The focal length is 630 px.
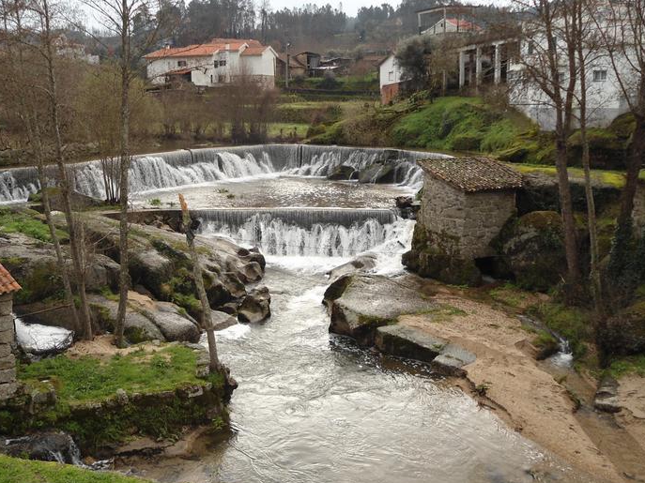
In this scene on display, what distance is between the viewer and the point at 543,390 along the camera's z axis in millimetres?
12777

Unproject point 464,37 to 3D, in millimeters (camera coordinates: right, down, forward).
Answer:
(3751, -5424, 17004)

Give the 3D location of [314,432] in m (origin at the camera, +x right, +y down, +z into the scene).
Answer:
(-0.15, 3.46, 11.39)

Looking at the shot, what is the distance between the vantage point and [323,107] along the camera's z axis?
5402 cm

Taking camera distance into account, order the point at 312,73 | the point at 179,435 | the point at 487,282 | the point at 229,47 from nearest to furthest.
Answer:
the point at 179,435 → the point at 487,282 → the point at 229,47 → the point at 312,73

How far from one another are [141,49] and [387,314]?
8655mm

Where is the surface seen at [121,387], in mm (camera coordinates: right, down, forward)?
(-3376, 2460, 10369)

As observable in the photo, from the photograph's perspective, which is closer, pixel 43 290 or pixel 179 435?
pixel 179 435

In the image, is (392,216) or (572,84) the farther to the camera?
(392,216)

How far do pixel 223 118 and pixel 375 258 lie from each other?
26998mm

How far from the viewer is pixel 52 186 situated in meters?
27.4

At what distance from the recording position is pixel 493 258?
19247 mm

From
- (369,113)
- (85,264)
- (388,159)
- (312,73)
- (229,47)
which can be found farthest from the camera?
(312,73)

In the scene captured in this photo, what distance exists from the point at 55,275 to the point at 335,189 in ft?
69.0

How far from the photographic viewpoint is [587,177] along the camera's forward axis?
1483 cm

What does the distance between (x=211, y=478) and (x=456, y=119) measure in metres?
34.7

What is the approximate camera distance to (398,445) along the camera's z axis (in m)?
11.0

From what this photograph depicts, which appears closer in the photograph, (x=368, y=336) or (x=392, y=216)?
(x=368, y=336)

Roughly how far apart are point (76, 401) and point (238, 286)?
30.7ft

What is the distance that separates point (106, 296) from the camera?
14.7m

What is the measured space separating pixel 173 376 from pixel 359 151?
29700 millimetres

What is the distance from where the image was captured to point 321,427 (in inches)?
457

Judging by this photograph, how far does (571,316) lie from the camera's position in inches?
628
